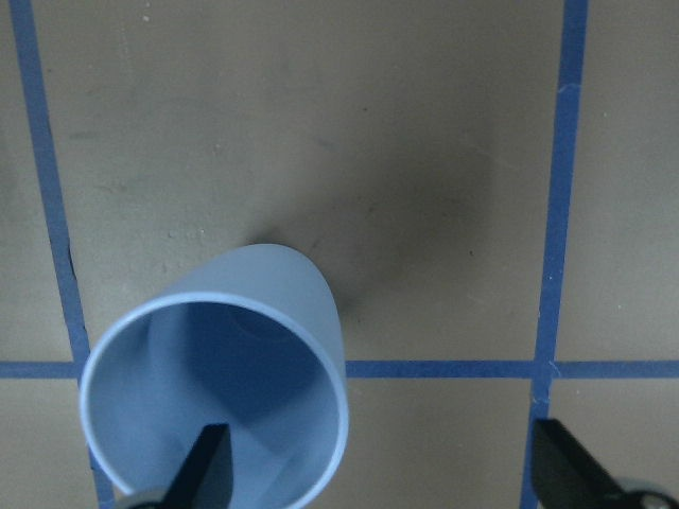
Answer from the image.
Input: How far is point [587, 49] from me, looking through this camera? In millimetres, please. Number only.
Output: 207
Input: Check if point [351, 460] is closer to camera than point [659, 103]. Yes or no?
Output: no
Input: Which one is more distant from the lens: point [419, 480] or point [138, 139]?
Output: point [419, 480]
Input: How much distance separates the camera from point [280, 58]? In millimetres, please. Number only.
Output: 213
Input: Guess how far point [363, 247] is from the lens. In millimetres, please. Number only.
Output: 234
